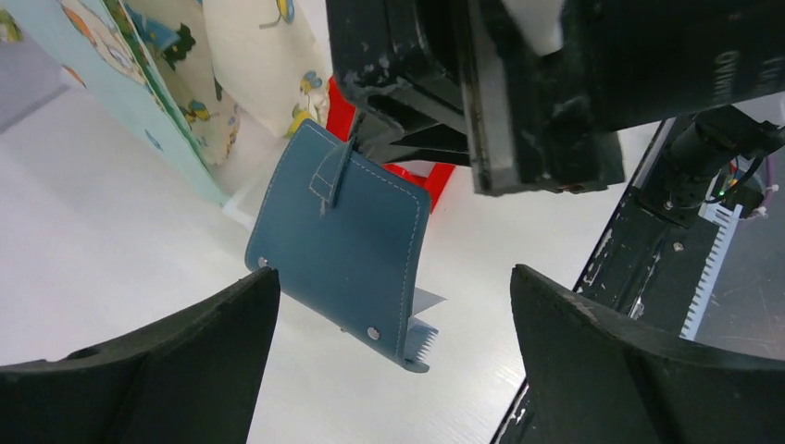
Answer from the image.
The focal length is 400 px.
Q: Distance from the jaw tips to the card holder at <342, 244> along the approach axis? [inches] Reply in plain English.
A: The forward distance from the fingertips along the gripper's axis to the card holder at <342, 244> is 0.7 inches.
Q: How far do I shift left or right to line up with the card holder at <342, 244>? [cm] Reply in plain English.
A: The arm's lateral step to align the jaws with the card holder at <342, 244> is 2.1 centimetres to the left.
